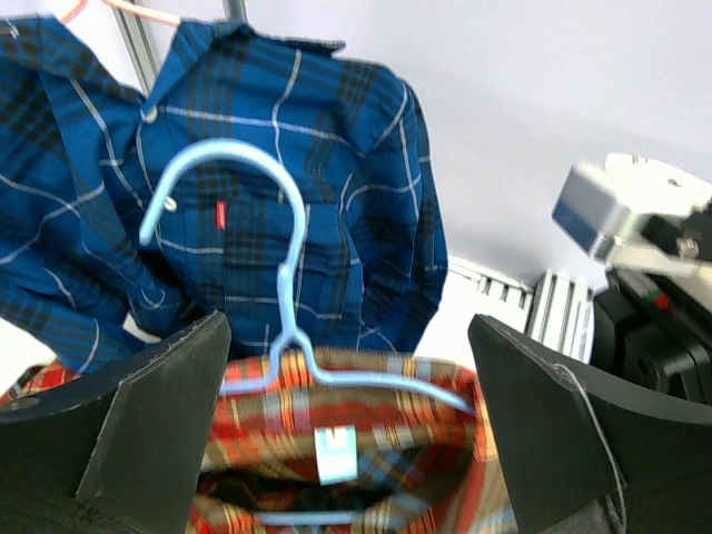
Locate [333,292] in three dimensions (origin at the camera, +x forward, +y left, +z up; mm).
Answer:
(433, 24, -21)

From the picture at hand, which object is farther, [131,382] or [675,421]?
[131,382]

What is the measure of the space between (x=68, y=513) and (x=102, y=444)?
0.035 feet

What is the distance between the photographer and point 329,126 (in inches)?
14.89

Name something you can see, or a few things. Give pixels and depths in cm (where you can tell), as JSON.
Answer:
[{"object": "white label", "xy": [334, 454], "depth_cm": 23.1}, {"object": "light blue hanger", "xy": [288, 277]}]

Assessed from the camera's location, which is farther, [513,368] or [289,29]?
[289,29]

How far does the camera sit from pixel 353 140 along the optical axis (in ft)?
1.258

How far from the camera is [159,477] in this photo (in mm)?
96

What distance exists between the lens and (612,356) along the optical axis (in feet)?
0.610

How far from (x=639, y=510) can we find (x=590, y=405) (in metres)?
0.017

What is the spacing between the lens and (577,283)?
705 millimetres

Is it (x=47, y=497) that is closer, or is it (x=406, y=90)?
(x=47, y=497)

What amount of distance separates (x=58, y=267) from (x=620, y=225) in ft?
1.364

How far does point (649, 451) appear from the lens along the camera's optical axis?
6.2 centimetres

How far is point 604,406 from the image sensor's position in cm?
7.4

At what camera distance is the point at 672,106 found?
44.8cm

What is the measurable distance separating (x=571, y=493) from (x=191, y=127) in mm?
322

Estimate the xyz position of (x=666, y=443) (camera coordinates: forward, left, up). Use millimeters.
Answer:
(58, -42, -23)
